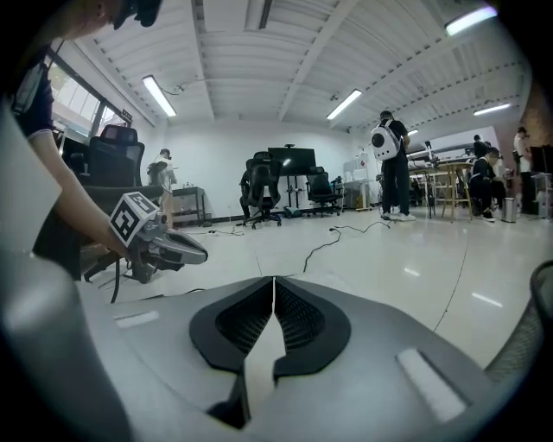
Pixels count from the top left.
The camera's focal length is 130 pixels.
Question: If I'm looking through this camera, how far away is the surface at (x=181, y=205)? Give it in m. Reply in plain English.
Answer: The surface at (x=181, y=205) is at a depth of 2.473 m.

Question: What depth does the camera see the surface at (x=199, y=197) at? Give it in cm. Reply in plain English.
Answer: The range from the camera to the surface at (x=199, y=197) is 261.7 cm.

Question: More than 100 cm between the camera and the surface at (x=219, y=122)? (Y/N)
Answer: Y

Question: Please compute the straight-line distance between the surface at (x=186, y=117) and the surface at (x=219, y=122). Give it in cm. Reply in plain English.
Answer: Measured in 3D, the distance from the surface at (x=186, y=117) to the surface at (x=219, y=122) is 92.3 cm.

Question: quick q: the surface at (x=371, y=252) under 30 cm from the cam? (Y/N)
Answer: N

